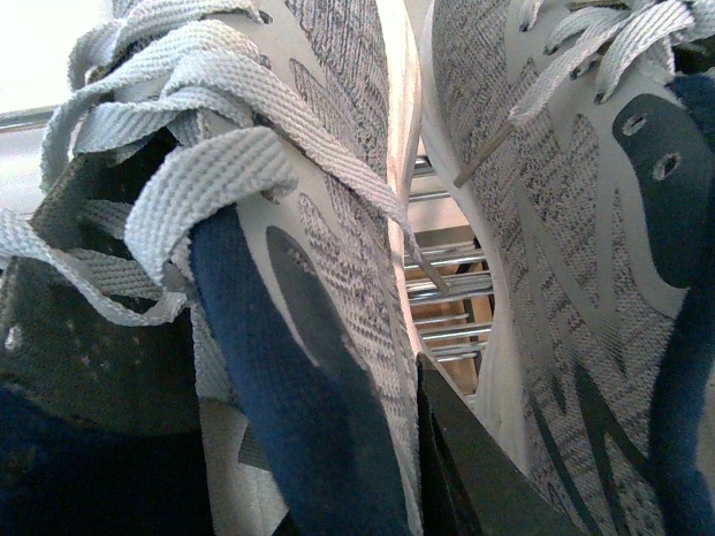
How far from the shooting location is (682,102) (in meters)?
0.076

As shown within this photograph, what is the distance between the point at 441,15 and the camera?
15.7 centimetres

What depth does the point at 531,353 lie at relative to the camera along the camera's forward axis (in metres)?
0.109

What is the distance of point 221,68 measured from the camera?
0.207 feet

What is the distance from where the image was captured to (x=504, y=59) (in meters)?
0.122

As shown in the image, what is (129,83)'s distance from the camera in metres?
0.069

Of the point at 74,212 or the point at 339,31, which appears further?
the point at 339,31

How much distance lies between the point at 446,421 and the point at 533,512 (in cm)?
1.9

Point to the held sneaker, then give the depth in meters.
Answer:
[321,222], 0.069 meters

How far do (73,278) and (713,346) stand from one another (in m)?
0.092

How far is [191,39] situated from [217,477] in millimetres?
68

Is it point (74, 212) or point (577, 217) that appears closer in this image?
point (74, 212)

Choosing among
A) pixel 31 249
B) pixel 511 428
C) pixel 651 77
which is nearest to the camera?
pixel 31 249

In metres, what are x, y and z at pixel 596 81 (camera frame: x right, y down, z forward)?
(0.047, -0.037, 0.091)

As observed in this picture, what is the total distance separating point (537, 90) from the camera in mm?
102

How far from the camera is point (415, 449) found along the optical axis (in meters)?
0.073

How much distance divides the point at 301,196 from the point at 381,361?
2.9 centimetres

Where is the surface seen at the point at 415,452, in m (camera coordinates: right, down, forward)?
(0.009, 0.029, 0.072)
